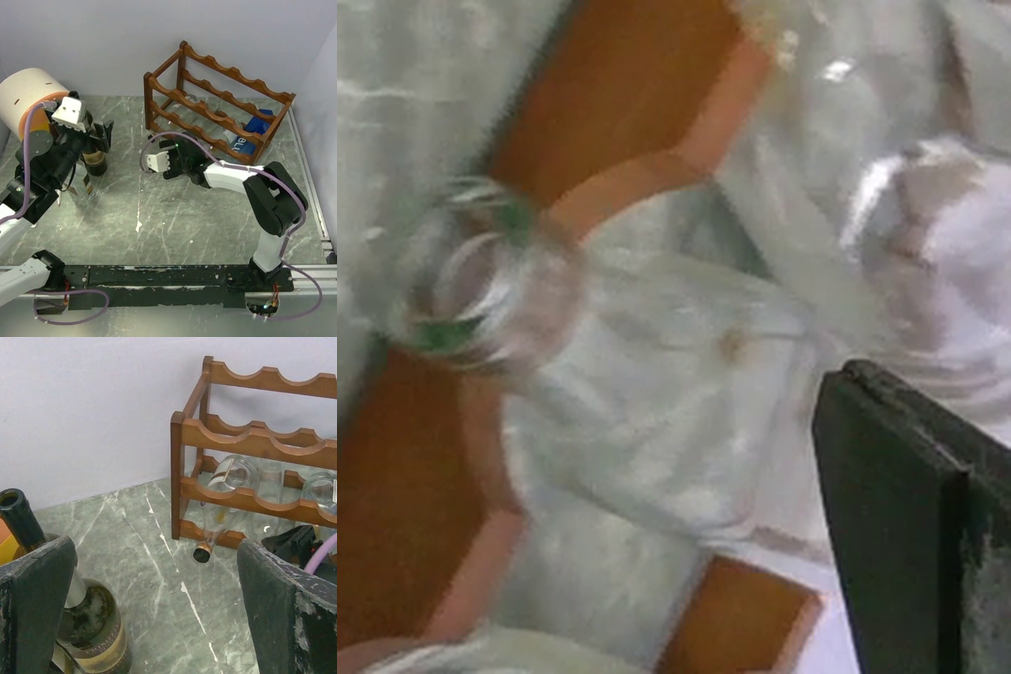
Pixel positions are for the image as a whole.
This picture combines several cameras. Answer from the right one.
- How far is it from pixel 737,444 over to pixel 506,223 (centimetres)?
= 8
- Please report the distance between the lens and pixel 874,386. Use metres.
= 0.13
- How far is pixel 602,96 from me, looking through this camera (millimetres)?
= 225
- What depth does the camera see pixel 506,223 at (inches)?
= 7
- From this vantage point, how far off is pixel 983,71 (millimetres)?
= 255
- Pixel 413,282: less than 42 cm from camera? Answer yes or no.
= yes
